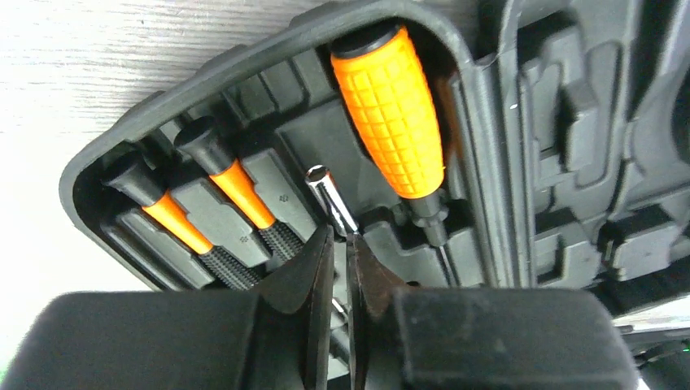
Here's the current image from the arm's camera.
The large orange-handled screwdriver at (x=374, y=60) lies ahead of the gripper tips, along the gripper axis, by 12 mm.
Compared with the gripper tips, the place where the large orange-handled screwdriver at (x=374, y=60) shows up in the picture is higher.
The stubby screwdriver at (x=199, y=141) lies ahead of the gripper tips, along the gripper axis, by 7 mm.
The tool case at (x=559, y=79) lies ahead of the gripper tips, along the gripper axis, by 30 mm.
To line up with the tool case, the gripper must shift right.
